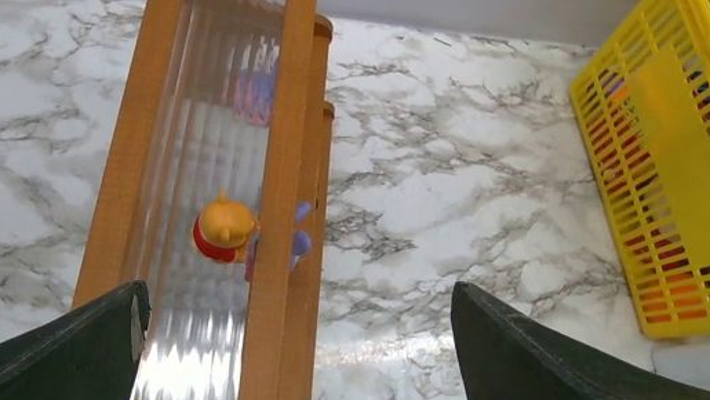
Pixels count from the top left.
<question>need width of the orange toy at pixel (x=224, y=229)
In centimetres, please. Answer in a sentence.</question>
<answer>The physical width of the orange toy at pixel (x=224, y=229) comes out to 2.9 centimetres.</answer>
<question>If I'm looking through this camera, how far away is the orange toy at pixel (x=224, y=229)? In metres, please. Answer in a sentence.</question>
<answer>The orange toy at pixel (x=224, y=229) lies at roughly 0.247 metres from the camera.</answer>
